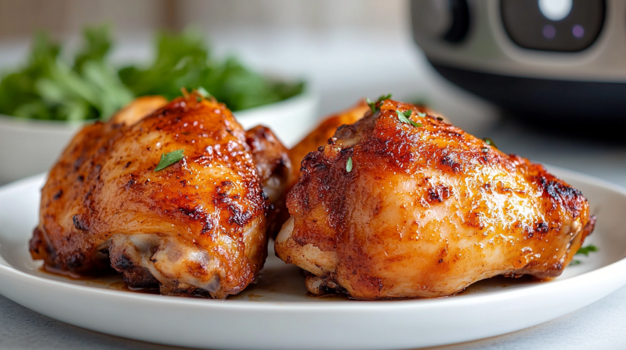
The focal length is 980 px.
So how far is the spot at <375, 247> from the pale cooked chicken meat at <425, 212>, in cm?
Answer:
About 2.2 centimeters
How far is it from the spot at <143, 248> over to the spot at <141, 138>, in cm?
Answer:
About 4.8 centimeters
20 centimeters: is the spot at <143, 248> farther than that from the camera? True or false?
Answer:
True
